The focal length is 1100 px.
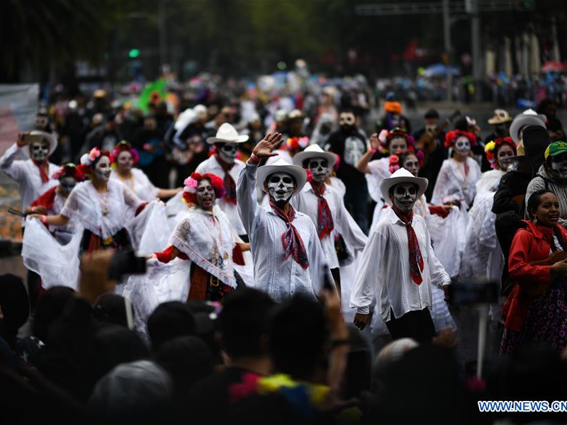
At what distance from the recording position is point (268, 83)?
57.6m

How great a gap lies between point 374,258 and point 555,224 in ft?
4.39

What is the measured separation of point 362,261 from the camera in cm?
828

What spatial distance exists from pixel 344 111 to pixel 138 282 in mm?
6719

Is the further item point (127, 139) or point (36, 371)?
point (127, 139)

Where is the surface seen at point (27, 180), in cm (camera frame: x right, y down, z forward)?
(-305, -38, 1301)

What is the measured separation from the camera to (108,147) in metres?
19.5

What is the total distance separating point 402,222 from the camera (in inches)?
329

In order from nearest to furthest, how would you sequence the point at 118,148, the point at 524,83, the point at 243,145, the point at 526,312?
the point at 526,312 < the point at 118,148 < the point at 243,145 < the point at 524,83

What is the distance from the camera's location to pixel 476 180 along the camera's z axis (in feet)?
40.0

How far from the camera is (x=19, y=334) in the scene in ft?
34.9

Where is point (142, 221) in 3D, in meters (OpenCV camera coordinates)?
(-1.45, 0.09, 11.22)

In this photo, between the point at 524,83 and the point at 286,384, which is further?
the point at 524,83

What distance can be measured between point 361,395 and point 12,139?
1264cm

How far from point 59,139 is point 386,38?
5485 centimetres

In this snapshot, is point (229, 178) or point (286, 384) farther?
point (229, 178)

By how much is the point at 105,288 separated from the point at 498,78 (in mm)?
40420

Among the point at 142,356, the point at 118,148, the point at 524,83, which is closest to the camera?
the point at 142,356

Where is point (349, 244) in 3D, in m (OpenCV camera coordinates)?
(0.62, 0.29, 10.24)

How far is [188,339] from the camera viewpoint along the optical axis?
5.21m

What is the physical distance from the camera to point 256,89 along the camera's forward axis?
54.7m

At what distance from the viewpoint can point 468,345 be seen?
997 centimetres

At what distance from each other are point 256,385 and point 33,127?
529 inches
